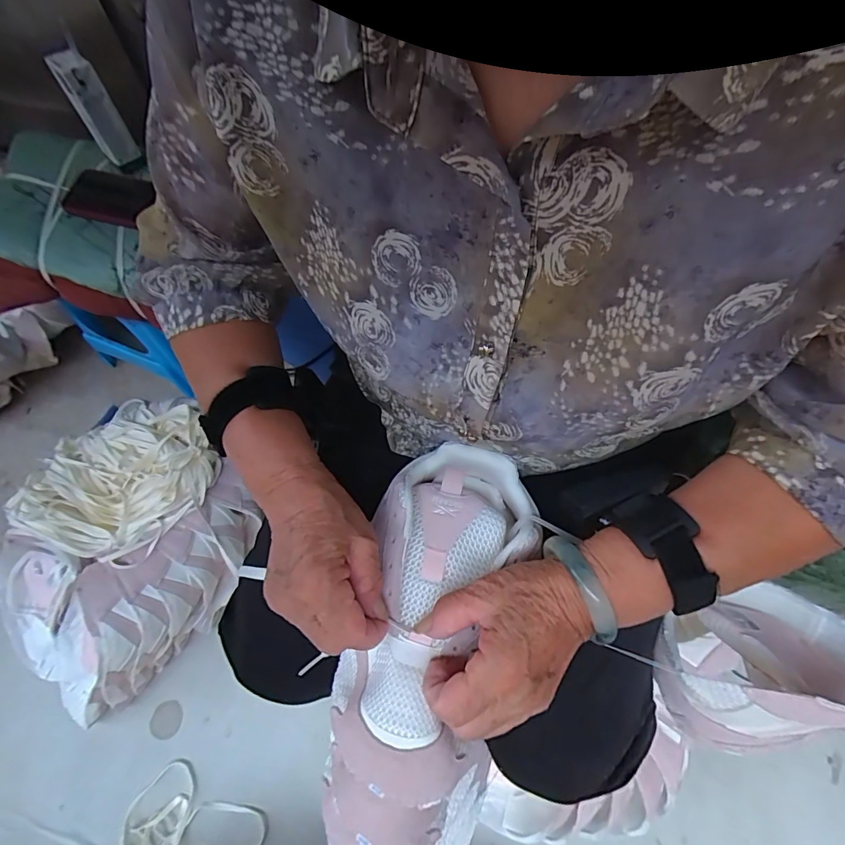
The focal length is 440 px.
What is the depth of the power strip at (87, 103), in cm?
61.8
